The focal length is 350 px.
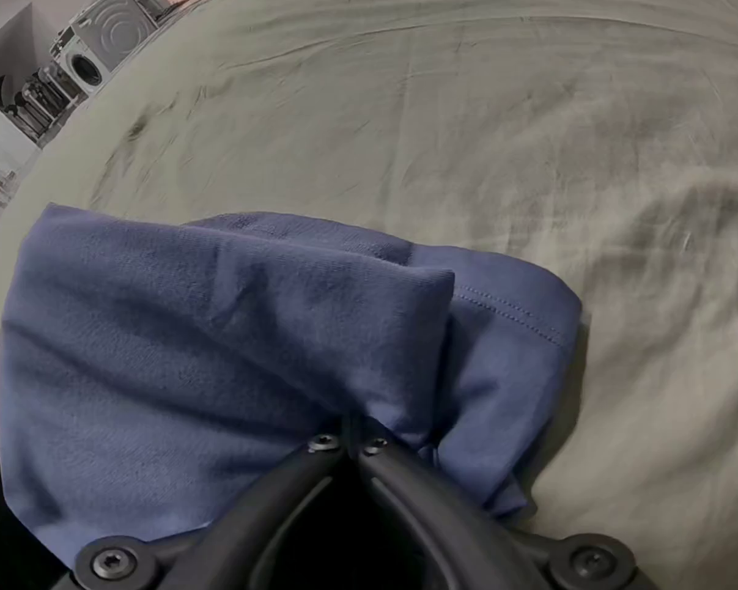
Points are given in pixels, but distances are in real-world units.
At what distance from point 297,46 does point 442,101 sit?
17.6 centimetres

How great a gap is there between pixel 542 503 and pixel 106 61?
2849mm

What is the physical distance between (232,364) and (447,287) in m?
0.068

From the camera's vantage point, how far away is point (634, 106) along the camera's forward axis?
0.120m

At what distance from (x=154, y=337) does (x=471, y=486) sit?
10.7 centimetres

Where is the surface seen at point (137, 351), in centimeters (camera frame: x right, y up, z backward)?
(-7.8, -2.0, -10.1)

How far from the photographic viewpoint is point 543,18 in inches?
6.65

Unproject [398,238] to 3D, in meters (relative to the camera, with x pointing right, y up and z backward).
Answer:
(0.011, 0.021, -0.128)

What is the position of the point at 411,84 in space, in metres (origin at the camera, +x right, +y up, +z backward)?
(0.025, 0.117, -0.170)

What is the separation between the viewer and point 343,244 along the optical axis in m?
0.121

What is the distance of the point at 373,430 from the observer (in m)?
0.097

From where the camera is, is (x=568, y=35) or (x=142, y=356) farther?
(x=568, y=35)

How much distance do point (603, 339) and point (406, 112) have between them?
13.8 centimetres

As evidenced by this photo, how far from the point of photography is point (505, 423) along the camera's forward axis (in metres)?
0.085

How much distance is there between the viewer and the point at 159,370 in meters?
0.100

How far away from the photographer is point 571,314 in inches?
3.61

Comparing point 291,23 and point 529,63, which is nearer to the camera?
point 529,63

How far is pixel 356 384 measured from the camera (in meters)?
0.095

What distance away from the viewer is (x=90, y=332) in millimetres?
100

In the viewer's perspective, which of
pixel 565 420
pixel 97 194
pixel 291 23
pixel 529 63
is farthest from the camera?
pixel 291 23

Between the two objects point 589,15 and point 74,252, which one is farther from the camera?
point 589,15

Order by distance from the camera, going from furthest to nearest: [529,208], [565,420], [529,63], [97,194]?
[97,194] → [529,63] → [529,208] → [565,420]

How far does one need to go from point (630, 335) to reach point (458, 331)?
0.057 m
